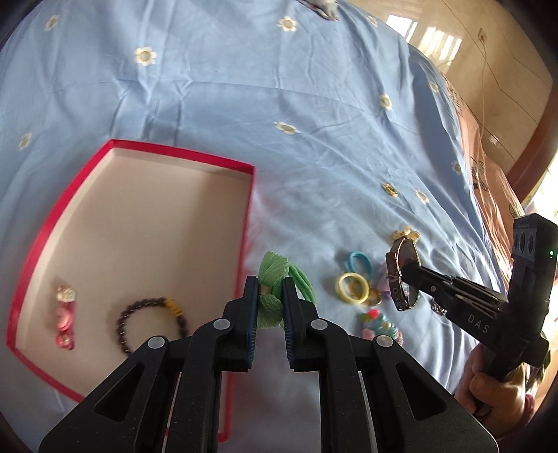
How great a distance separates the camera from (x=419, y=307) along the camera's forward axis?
0.214m

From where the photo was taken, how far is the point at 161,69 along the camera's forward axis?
0.945 feet

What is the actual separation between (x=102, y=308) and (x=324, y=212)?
0.893 ft

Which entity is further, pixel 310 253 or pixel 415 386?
pixel 310 253

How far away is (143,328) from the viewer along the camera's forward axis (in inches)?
5.53

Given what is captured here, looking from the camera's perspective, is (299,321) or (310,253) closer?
(299,321)

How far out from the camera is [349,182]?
309mm

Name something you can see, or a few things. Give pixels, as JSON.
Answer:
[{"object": "green hair tie", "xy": [276, 275]}, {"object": "pink clip", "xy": [66, 321]}, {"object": "dark bead bracelet", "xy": [150, 322]}, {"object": "yellow ring", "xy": [352, 288]}, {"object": "teal hair tie", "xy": [359, 263]}]

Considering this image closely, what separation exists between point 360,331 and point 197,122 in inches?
14.82

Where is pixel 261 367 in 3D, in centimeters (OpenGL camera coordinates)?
(-0.7, -11.2, -14.7)

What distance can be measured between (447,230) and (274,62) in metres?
0.521

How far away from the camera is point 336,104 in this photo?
423 mm

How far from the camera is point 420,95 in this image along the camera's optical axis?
47.7 cm

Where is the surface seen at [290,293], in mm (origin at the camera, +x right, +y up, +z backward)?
(10, -31, -99)

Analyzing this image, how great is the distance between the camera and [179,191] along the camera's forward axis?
0.770ft

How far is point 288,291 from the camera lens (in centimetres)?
10.1

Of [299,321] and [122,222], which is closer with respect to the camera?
[299,321]

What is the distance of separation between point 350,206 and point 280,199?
0.104m
